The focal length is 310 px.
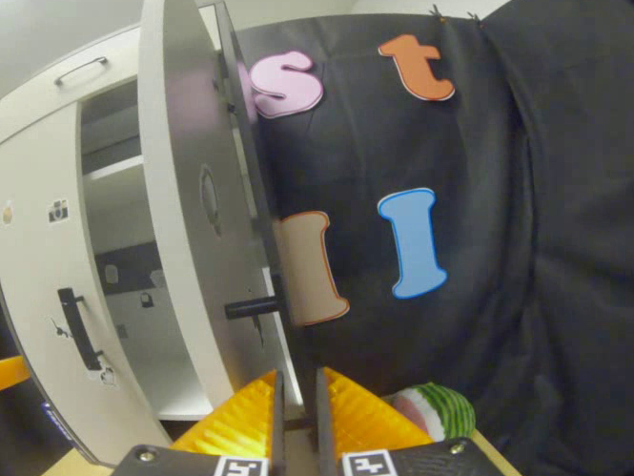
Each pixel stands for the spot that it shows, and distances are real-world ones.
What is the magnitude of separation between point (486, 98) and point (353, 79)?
0.298 metres

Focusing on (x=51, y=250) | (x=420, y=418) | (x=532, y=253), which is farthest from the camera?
(x=532, y=253)

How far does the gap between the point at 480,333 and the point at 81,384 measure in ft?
2.334

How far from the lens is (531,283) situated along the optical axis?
53.7cm

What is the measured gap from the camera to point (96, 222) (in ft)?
1.558

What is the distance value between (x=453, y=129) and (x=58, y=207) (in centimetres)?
66.9

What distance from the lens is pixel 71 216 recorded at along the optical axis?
0.810ft

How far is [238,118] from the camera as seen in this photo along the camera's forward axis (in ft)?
0.884

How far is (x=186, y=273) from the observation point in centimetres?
9.5

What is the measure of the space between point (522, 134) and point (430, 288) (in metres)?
0.432

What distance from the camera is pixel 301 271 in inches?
21.04

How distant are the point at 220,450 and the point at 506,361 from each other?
0.736 meters

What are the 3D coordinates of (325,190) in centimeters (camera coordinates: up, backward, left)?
(9.8, -54.7, -1.6)

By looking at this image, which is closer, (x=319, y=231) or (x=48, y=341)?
(x=48, y=341)

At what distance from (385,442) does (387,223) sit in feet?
1.625

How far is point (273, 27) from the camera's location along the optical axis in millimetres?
556

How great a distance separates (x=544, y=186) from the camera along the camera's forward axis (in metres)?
0.491

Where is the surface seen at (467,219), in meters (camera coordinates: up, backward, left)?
(0.041, -0.541, -0.292)

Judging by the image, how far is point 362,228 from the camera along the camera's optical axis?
1.793ft

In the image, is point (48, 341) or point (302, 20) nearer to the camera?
point (48, 341)

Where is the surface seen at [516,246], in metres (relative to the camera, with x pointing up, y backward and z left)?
(-0.017, -0.534, -0.412)

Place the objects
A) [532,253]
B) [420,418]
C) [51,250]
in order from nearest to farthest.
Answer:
[51,250] → [420,418] → [532,253]

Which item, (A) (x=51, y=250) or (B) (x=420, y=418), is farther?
(B) (x=420, y=418)
